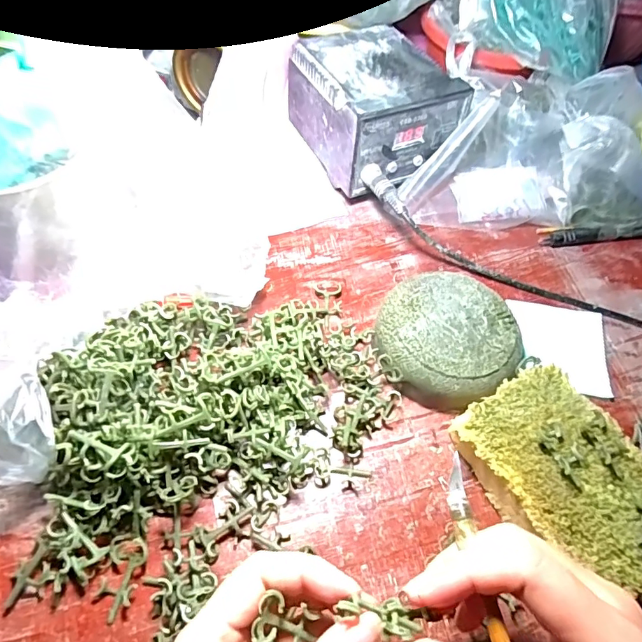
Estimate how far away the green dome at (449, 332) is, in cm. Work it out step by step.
Edge pixels: (373, 341), (522, 341)
Actual size ≈ 11.1 cm
Apparent size = 522 - 373 = 149 px
Focal length ≈ 470 px
Depth = focal length · actual size / apparent size = 470 · 11.1 / 149 = 35.0 cm
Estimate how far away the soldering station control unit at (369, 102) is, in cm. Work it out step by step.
Edge pixels: (288, 107), (470, 107)
Actual size ≈ 17.4 cm
Apparent size = 470 - 288 = 182 px
Depth = focal length · actual size / apparent size = 470 · 17.4 / 182 = 44.9 cm
